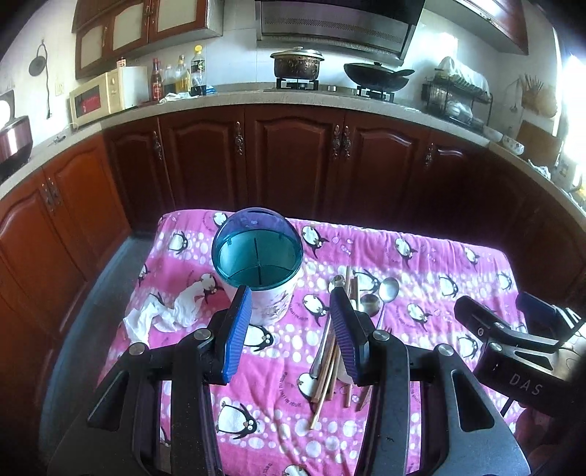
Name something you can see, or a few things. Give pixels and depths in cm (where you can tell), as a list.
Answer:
- dish rack (458, 95): 87.0 cm
- pot (297, 66): 78.6 cm
- microwave (99, 97)
- white flowered utensil holder (258, 271): 30.4 cm
- wok (377, 75): 77.1 cm
- crumpled white tissue (165, 311): 31.2 cm

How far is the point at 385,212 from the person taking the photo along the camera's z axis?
1.06 meters

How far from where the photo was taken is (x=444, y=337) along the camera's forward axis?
11.93 inches

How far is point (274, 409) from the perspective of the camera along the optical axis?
0.23 m

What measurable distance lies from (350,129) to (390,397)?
936 mm

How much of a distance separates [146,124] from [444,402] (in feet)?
3.85

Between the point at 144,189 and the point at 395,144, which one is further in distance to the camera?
the point at 144,189

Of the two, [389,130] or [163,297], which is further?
[389,130]

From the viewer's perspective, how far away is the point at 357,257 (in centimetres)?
42.9

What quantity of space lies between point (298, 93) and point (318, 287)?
0.71m

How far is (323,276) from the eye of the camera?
1.368ft

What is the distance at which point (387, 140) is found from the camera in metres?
0.83

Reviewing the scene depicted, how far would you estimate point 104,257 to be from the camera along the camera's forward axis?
94.4 centimetres

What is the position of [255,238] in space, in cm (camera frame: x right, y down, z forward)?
(-5.2, -0.2, 34.3)

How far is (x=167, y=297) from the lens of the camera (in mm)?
351

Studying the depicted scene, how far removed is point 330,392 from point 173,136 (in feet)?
3.46

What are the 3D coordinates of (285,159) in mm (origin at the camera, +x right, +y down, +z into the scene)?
(-17, -338, 918)
